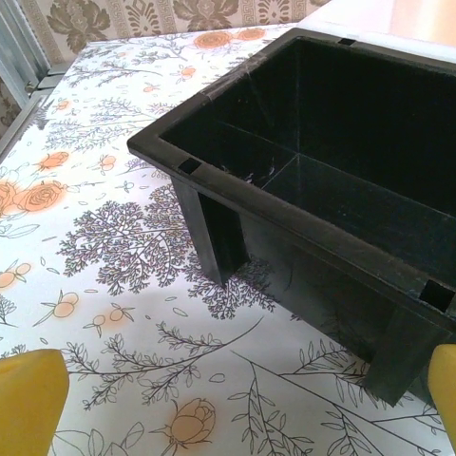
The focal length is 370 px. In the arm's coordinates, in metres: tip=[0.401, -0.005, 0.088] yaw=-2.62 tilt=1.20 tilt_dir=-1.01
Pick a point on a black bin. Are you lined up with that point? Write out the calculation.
Black bin: pixel (362, 190)
Where the gripper would land, going straight down: (267, 436)
Error right in the image ≈ 0.064 m
Error up in the image ≈ 0.128 m
Image right, in the arm's axes = (cos(yaw), sin(yaw)) = (cos(-2.62), sin(-2.62)) = (-0.867, -0.498)
Image up, in the arm's axes = (-sin(yaw), cos(yaw)) = (0.498, -0.867)
Move = error right × image right + error up × image up = 0.064 × (-0.867, -0.498) + 0.128 × (0.498, -0.867) = (0.008, -0.143) m
New position = tip + move = (0.401, -0.005) + (0.008, -0.143) = (0.409, -0.148) m
Distance to move = √(0.008² + (-0.143)²) = 0.143 m
Lined up (within 0.02 m)? 0.143 ≥ 0.02, so no
